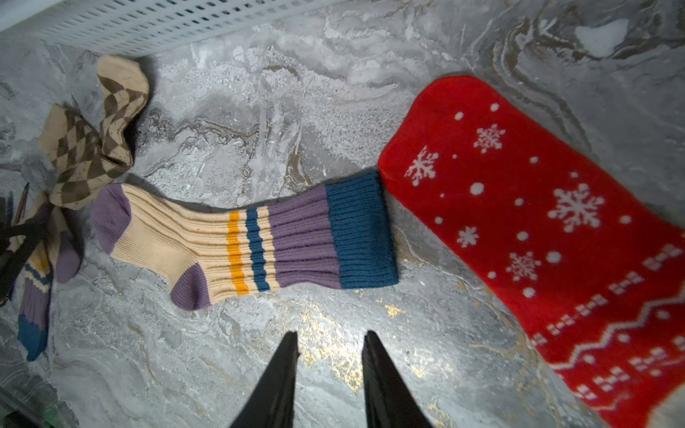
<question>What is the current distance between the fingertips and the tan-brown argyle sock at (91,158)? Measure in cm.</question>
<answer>34.1 cm</answer>
